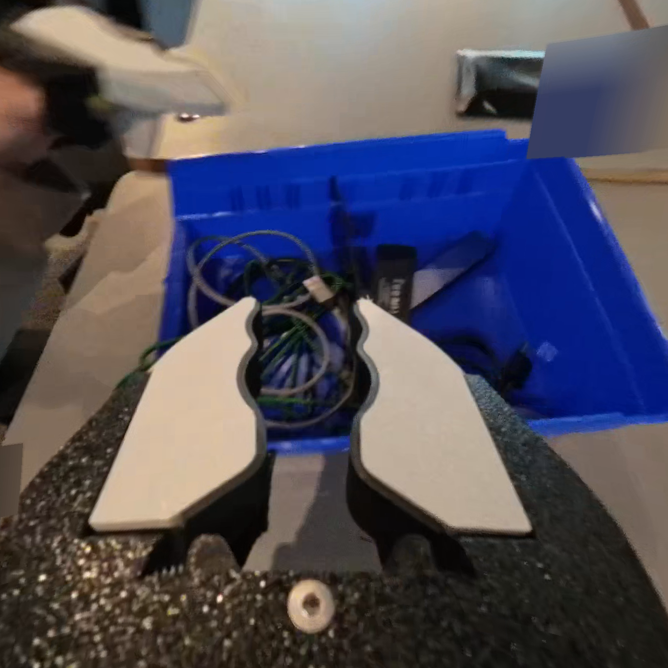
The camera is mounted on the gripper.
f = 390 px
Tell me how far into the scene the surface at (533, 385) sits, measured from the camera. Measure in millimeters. 310 mm
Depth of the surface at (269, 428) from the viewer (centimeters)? 28.7 cm
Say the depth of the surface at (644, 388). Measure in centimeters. 22.4 cm
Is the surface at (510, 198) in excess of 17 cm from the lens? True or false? true
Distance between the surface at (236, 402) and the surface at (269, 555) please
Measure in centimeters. 22.0 cm
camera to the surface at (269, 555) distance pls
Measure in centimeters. 25.9 cm
